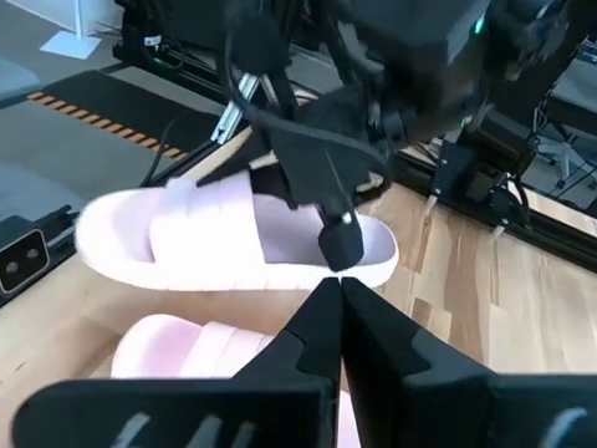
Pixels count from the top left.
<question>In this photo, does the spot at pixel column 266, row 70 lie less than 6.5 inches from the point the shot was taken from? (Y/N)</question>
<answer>N</answer>
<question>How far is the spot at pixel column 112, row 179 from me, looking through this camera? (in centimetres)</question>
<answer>175.5 centimetres, roughly.</answer>
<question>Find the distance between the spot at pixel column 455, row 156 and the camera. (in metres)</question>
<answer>Approximately 0.702 metres.</answer>
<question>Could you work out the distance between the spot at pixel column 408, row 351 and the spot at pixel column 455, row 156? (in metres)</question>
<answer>Around 0.701 metres.</answer>
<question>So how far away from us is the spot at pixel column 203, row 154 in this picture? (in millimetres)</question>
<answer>551 millimetres, roughly.</answer>
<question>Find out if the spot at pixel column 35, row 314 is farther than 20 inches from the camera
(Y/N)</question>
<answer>N</answer>
